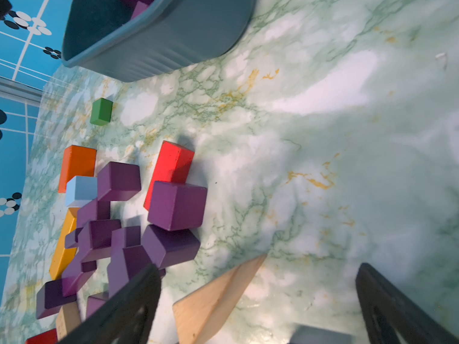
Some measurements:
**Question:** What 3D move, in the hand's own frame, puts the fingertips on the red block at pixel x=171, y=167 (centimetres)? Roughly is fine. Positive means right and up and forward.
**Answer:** -7, +1, +9

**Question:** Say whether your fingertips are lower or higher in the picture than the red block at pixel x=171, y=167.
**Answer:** lower

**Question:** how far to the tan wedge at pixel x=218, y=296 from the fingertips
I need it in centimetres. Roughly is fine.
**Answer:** 3

